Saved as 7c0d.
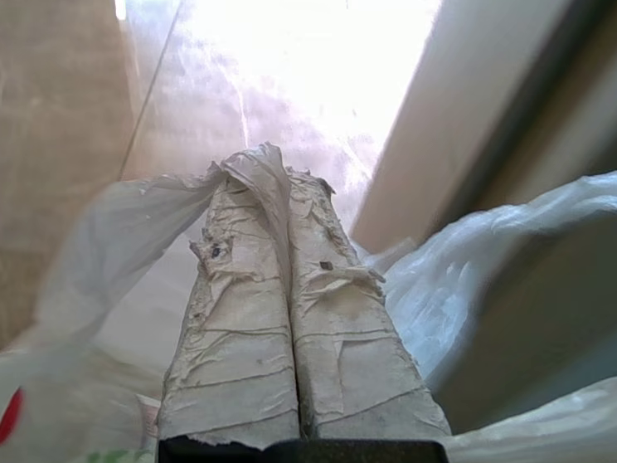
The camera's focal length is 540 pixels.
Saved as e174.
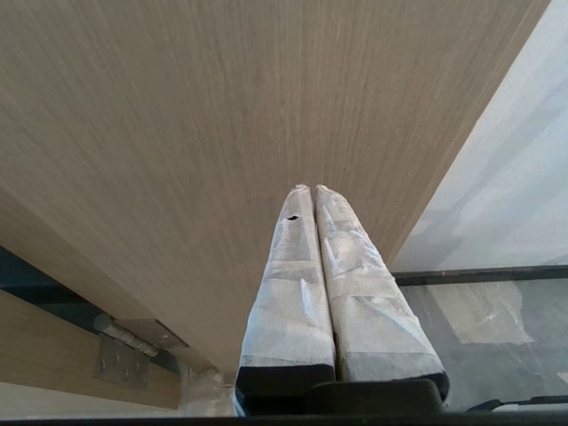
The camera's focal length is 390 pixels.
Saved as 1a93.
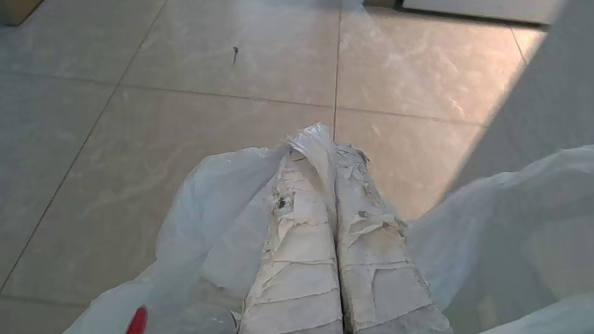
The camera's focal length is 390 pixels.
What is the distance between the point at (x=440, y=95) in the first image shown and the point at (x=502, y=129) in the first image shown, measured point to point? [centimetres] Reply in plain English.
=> That's roughly 11.4 centimeters.
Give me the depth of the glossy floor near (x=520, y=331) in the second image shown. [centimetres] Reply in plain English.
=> Roughly 70.5 centimeters from the viewpoint.
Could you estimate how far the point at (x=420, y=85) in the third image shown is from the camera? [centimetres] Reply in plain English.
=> Its depth is about 118.3 centimeters.
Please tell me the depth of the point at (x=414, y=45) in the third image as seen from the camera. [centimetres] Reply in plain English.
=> About 131.2 centimeters.
